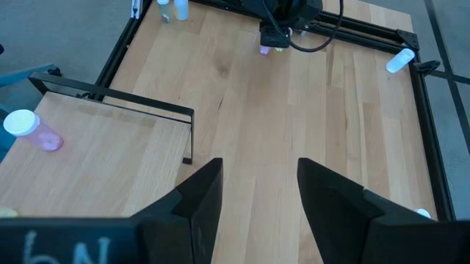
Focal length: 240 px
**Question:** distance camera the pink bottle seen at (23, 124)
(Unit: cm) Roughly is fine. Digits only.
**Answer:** 23

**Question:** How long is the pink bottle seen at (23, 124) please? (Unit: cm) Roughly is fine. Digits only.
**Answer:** 6

